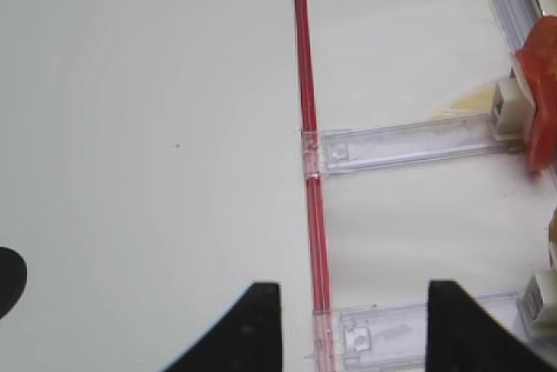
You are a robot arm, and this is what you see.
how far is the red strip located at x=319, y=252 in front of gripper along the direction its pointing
Something like 8.9 inches.

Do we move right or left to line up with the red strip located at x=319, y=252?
My answer: left.

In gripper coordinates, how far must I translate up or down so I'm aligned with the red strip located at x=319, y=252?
The gripper should go 4.0 inches down.

